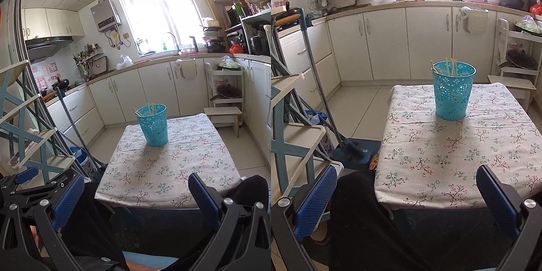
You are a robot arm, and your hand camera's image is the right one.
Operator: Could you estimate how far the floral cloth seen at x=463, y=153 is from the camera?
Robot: From the viewpoint of this photo, the floral cloth seen at x=463, y=153 is 0.435 meters away.
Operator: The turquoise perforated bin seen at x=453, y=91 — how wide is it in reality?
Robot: The real width of the turquoise perforated bin seen at x=453, y=91 is roughly 0.116 meters.
